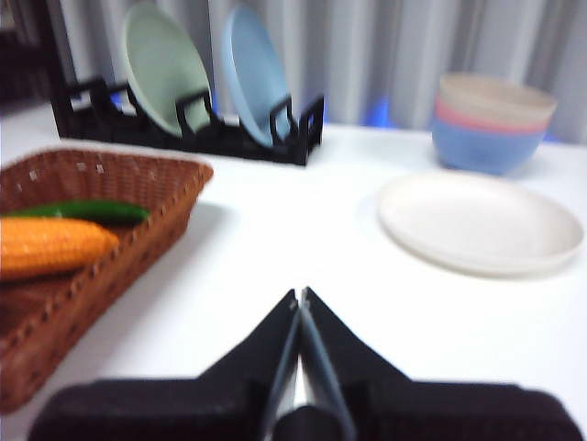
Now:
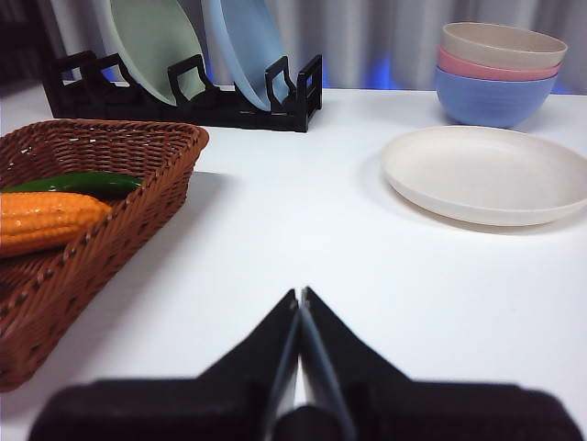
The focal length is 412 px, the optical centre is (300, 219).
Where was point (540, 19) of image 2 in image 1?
[533, 72]
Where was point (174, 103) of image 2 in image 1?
[179, 133]
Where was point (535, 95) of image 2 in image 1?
[526, 146]
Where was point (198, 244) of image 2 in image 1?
[197, 276]
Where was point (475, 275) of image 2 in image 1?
[463, 320]
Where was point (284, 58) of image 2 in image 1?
[288, 96]
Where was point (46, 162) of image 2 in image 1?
[53, 187]
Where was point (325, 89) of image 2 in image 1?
[325, 125]
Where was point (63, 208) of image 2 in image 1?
[70, 235]
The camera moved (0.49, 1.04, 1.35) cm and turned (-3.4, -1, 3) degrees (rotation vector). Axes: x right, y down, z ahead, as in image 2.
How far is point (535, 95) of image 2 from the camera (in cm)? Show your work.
In image 1: (526, 146)
Lens distortion: small
Corrected for the turn = (526, 146) rotated by (3.4, 1, -3) degrees = (534, 107)
Disparity in y = 107 − 95 = 12 px
Pixels from centre = 107 − 219 = -112 px
Depth = (focal length × move down − pixels from centre × move ahead) ÷ disparity = (412 × 1.04 − (-112) × 1.35) ÷ 12 = (428.48 − (-151.2)) ÷ 12 = 579.68 ÷ 12 = 48.3 cm
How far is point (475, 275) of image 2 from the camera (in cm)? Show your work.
In image 1: (463, 320)
Lens distortion: small
Corrected for the turn = (463, 320) rotated by (3.4, 1, -3) degrees = (474, 286)
Disparity in y = 286 − 275 = 11 px
Pixels from centre = 286 − 219 = 67 px
Depth = (focal length × move down − pixels from centre × move ahead) ÷ disparity = (412 × 1.04 − 67 × 1.35) ÷ 11 = (428.48 − 90.45) ÷ 11 = 338.03 ÷ 11 = 30.7 cm
